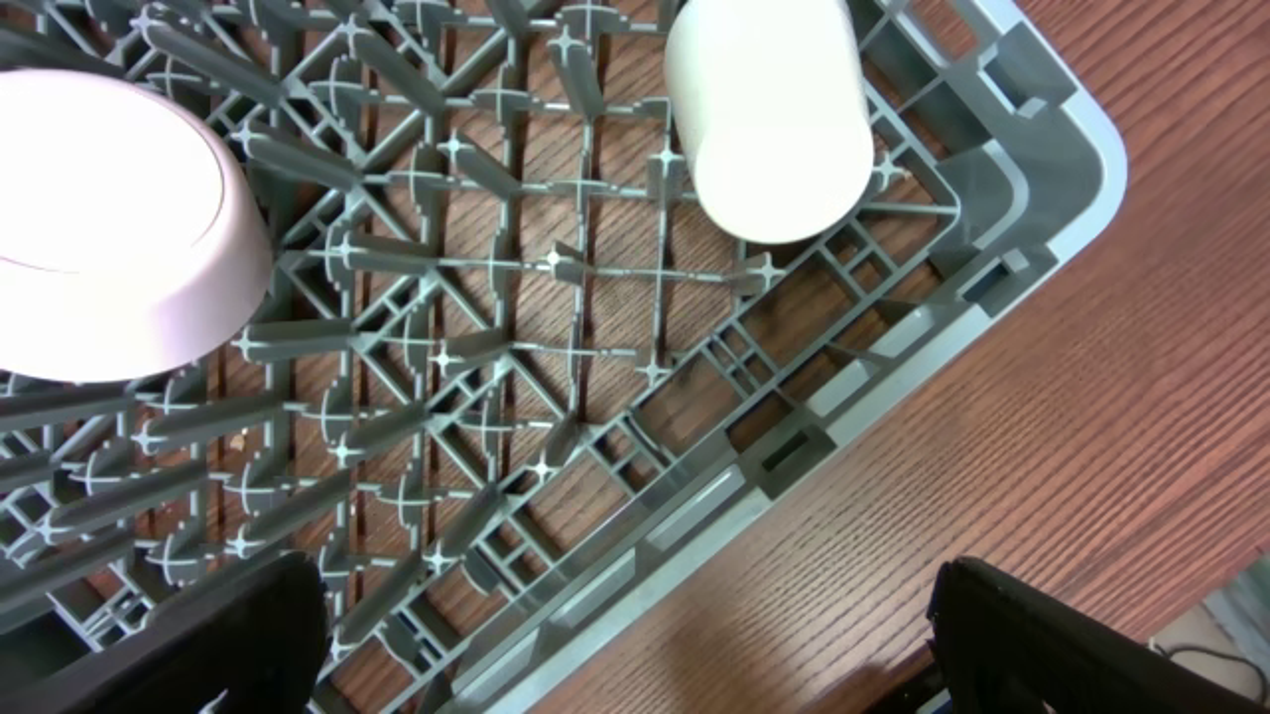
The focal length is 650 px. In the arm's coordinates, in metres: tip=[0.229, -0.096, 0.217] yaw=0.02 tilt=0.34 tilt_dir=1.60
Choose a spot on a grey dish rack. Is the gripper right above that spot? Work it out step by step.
Grey dish rack: at (1003, 165)
Spot straight below the gripper: (634, 385)
Error right in the image: about 0.142 m
Error up in the image: about 0.094 m
Image right, in the arm's axes = (cos(yaw), sin(yaw)) = (cos(0.02), sin(0.02)) = (1.000, 0.020)
Image up, in the arm's axes = (-sin(yaw), cos(yaw)) = (-0.020, 1.000)
Move = error right * image right + error up * image up = 0.142 * (1.000, 0.020) + 0.094 * (-0.020, 1.000) = (0.140, 0.097) m
New position = tip + move = (0.229, -0.096) + (0.140, 0.097) = (0.369, 0.001) m
Distance to move = sqrt(0.140^2 + 0.097^2) = 0.170 m
Lined up (within 0.02 m)? 0.170 >= 0.02, so no
